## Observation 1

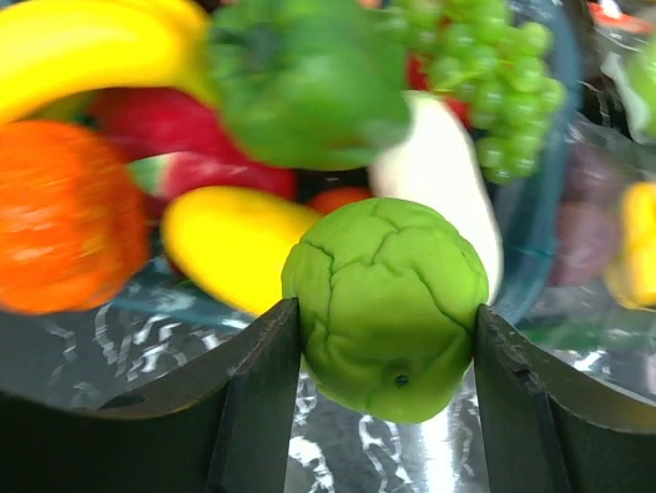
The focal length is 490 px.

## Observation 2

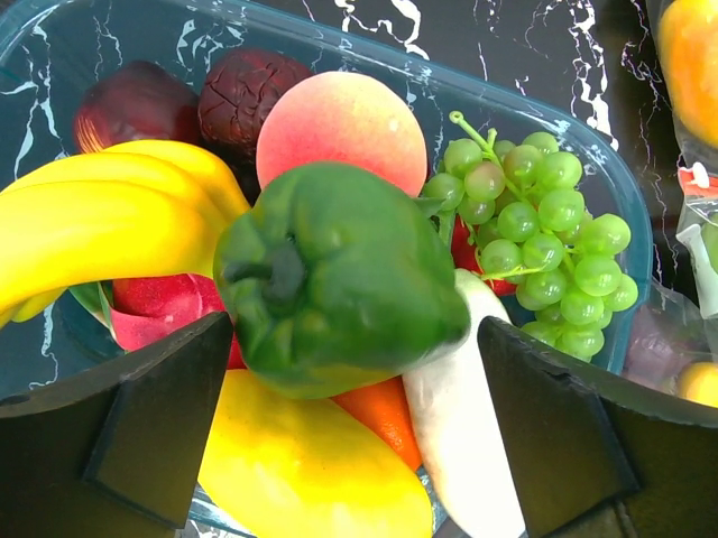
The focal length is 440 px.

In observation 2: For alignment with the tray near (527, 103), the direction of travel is right.
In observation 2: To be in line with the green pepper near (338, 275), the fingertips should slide 0.4 cm to the left.
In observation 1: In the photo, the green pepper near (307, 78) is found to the left of the gripper.
